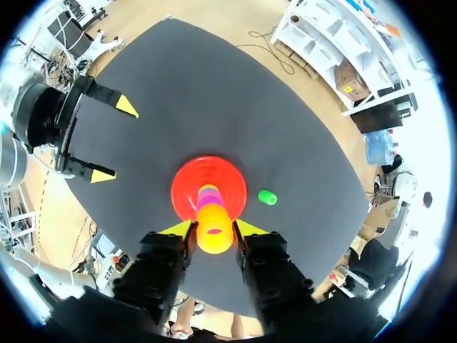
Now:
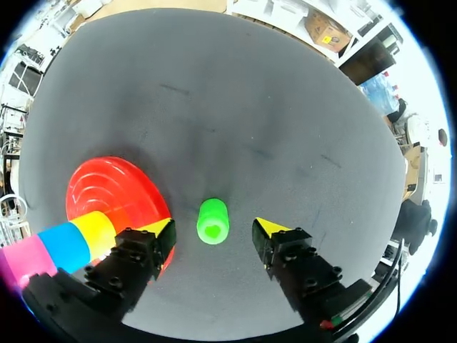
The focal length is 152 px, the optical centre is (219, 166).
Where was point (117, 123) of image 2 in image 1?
[231, 142]
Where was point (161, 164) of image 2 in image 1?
[251, 171]
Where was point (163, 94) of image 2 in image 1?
[258, 138]
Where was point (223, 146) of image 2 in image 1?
[276, 170]
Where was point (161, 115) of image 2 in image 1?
[255, 148]
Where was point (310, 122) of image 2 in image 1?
[310, 169]
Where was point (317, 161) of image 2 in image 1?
[308, 186]
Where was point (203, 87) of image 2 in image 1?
[275, 142]
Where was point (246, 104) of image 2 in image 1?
[289, 155]
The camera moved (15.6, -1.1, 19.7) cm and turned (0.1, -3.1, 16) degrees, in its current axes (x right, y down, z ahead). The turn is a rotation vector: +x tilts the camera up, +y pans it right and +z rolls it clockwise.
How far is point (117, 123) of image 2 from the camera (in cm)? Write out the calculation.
Same point in image 1: (231, 142)
Lens distortion: too large to triangulate
Depth ≈ 15.1 cm
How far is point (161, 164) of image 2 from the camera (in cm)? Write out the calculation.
Same point in image 1: (251, 171)
Lens distortion: small
With the camera's turn undone = (251, 171) rotated by (-0.1, 3.1, -16) degrees = (260, 161)
Shift in x = 260 - 161 = 99 px
Pixels from centre = 260 - 219 = 41 px
Depth = (focal length · move right - pixels from centre · move ahead) / shift = (152 · 15.6 - 41 · 19.7) / 99 = (2371.2 - 807.7) / 99 = 1563.5 / 99 = 15.8 cm
